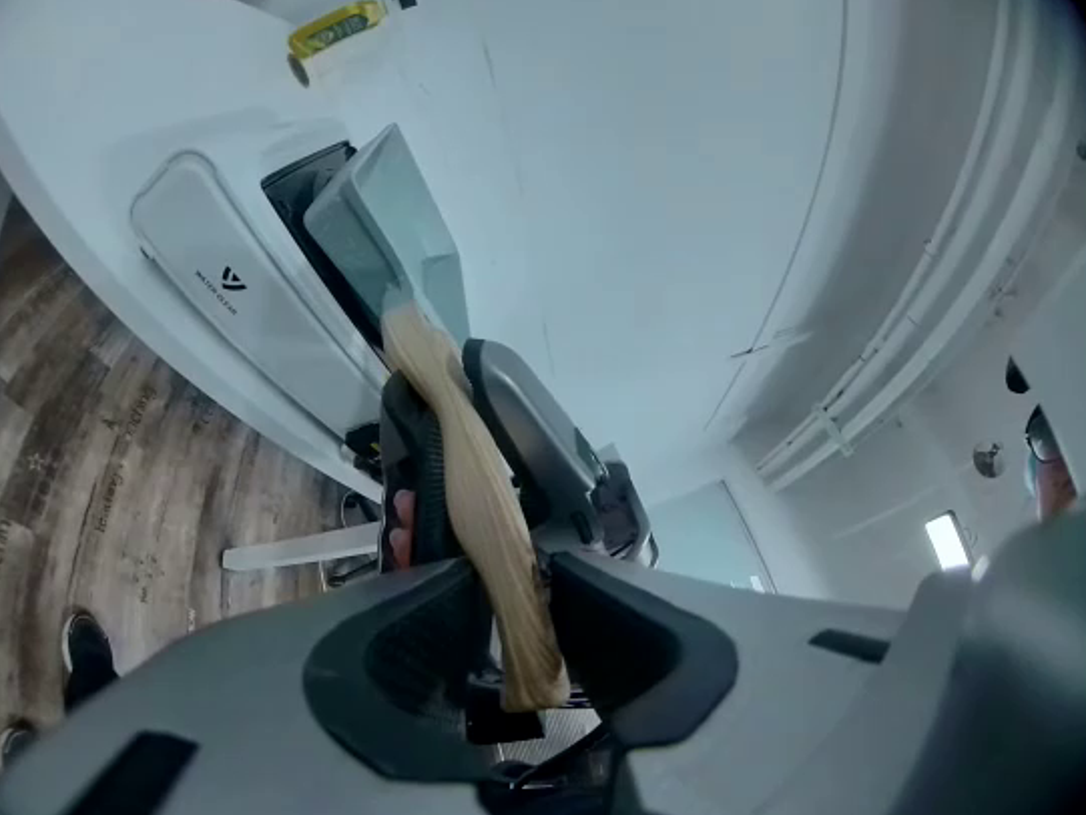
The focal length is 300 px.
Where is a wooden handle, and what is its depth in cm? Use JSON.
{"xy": [490, 526], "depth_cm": 9.1}
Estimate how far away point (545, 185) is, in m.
0.621
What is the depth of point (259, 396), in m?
0.173
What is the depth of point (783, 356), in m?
1.492
